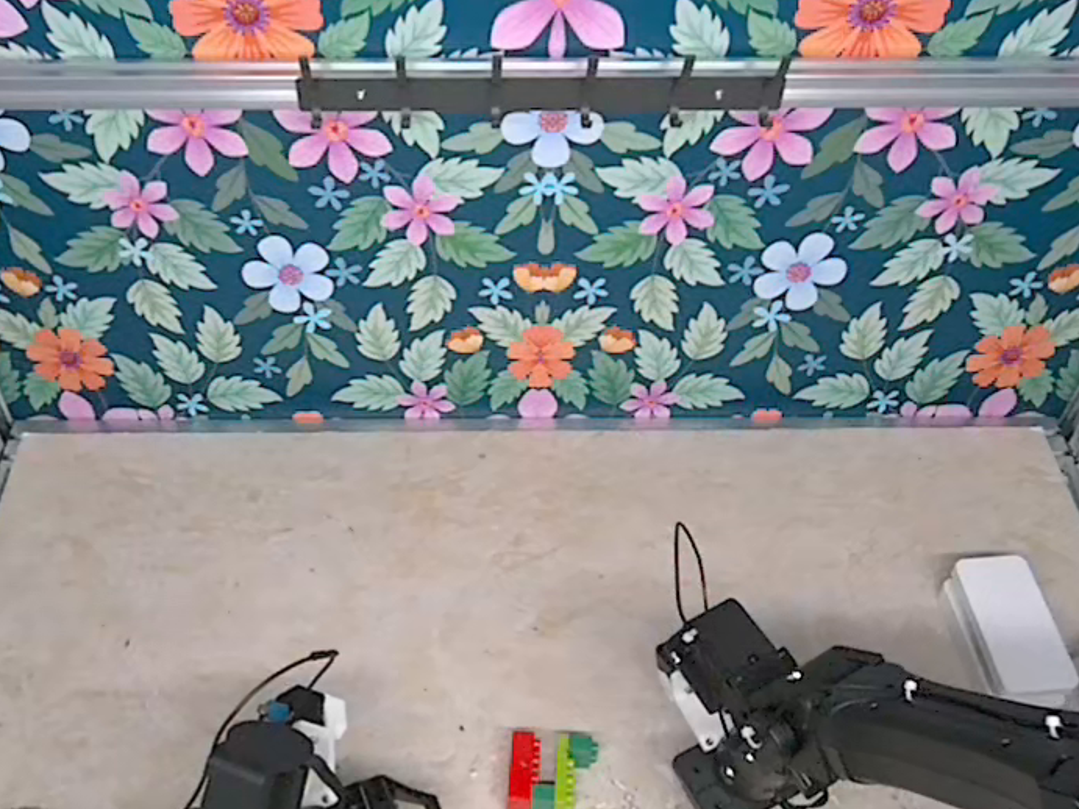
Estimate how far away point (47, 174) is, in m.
1.027
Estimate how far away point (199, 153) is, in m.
1.012
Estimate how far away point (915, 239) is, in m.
1.095
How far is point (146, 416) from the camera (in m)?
1.248
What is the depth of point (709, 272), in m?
1.118
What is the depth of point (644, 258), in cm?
111.2
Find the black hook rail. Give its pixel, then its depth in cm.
(314, 94), 93.1 cm
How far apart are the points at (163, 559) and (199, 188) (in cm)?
35.4
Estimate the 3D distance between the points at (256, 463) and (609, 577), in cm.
39.3
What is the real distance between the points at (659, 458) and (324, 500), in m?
0.353
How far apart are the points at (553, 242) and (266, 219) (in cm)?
27.2
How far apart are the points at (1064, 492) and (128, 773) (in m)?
0.960
